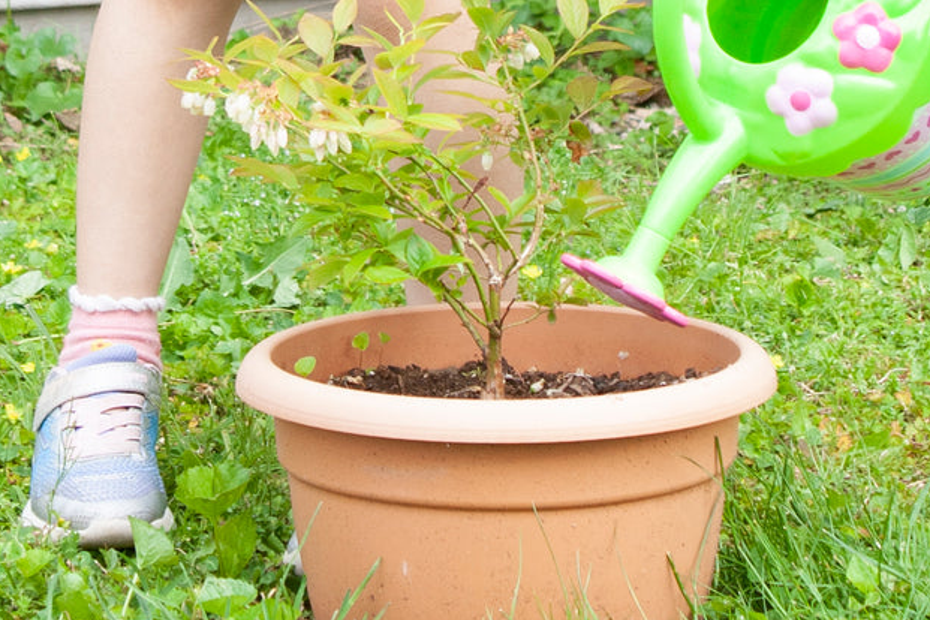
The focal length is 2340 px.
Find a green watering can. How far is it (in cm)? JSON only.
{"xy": [809, 56], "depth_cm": 138.5}
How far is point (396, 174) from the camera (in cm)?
140.5
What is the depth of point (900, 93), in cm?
138.9
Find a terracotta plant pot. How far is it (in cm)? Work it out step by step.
Pixel: (506, 476)
Endpoints: (291, 485), (731, 459)
Span in pixels = √((731 - 291)² + (485 - 459)²) = 441 px
Physical span ≈ 25.7 cm
Distance = focal length × physical span / span in pixels = 2340 × 25.7 / 441 = 136.4 cm
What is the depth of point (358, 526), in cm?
137.7
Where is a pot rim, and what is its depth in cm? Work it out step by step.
Pixel: (506, 417)
Endpoints: (241, 399), (772, 394)
Span in pixels = √((772 - 241)² + (399 - 394)²) = 531 px
Physical span ≈ 30.3 cm
Distance = focal length × physical span / span in pixels = 2340 × 30.3 / 531 = 133.5 cm
